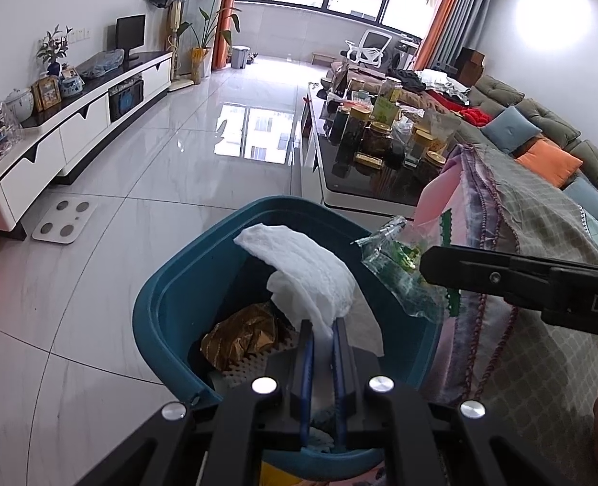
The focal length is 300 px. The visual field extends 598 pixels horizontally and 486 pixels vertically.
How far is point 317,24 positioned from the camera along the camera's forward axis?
359.8 centimetres

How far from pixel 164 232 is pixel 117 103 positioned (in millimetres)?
1075

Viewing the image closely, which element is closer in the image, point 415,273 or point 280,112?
point 415,273

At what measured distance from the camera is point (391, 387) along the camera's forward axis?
74 mm

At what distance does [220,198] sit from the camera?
132.5 centimetres

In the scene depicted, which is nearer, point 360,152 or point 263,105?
point 360,152

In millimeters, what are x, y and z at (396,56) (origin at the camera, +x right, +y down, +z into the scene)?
(1370, -2798, 3568)

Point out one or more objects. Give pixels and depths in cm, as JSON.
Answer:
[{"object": "crumpled gold wrapper", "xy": [240, 335], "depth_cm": 30.6}, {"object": "teal bin", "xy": [166, 299], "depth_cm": 19.2}]

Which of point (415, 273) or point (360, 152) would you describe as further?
point (360, 152)

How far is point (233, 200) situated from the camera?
4.372 feet

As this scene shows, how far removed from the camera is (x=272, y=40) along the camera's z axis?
3.717 m

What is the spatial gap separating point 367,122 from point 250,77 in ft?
8.253

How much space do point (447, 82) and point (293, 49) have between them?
2559 millimetres

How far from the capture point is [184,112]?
199.2 centimetres

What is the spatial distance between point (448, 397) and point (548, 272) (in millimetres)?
70

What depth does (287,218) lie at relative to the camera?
27.7 cm

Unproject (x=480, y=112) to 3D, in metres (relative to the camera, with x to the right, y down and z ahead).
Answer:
(1.555, -1.173, 2.049)

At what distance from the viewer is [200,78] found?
2.580m
